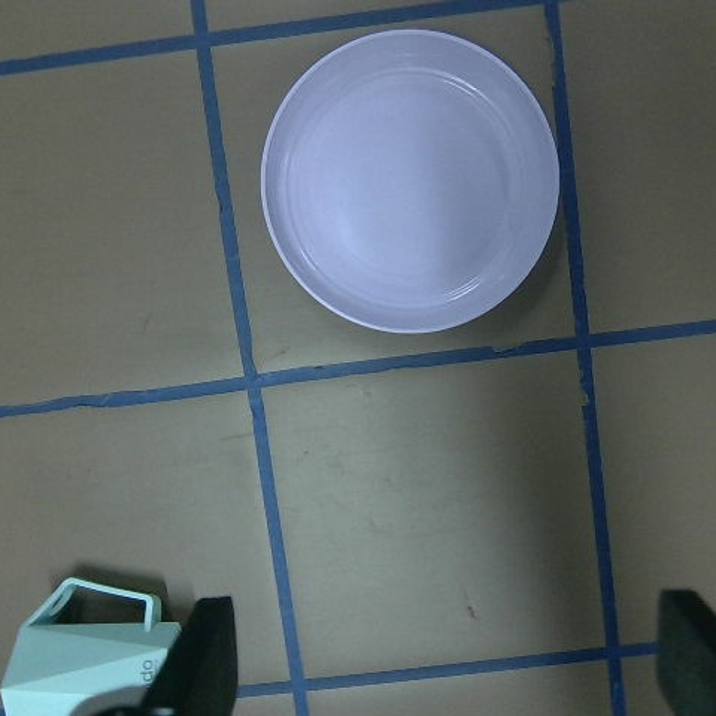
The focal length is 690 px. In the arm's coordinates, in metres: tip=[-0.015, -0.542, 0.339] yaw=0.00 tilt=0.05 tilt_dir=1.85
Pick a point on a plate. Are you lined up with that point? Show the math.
Plate: pixel (412, 178)
Where the gripper would land: (416, 407)
Offset right in the image ≈ 0.000 m
Offset up in the image ≈ 0.163 m
Image right, in the arm's axes = (cos(yaw), sin(yaw)) = (cos(0.00), sin(0.00)) = (1.000, 0.000)
Image up, in the arm's axes = (-sin(yaw), cos(yaw)) = (0.000, 1.000)
Move = offset right * image right + offset up * image up = 0.000 * (1.000, 0.000) + 0.163 * (0.000, 1.000) = (0.000, 0.163) m
Goal = tip + move = (-0.015, -0.542) + (0.000, 0.163) = (-0.015, -0.379) m
Distance to move = sqrt(0.000^2 + 0.163^2) = 0.163 m
Lined up (within 0.02 m)? 0.163 >= 0.02, so no
